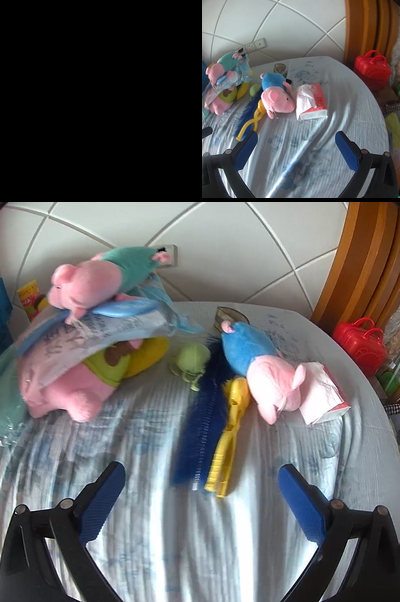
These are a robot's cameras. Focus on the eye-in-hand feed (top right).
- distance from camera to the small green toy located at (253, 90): 15 in
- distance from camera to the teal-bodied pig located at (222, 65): 11 in
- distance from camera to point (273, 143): 11 in
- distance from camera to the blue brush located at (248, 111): 13 in
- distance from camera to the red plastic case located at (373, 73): 18 in
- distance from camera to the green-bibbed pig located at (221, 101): 13 in
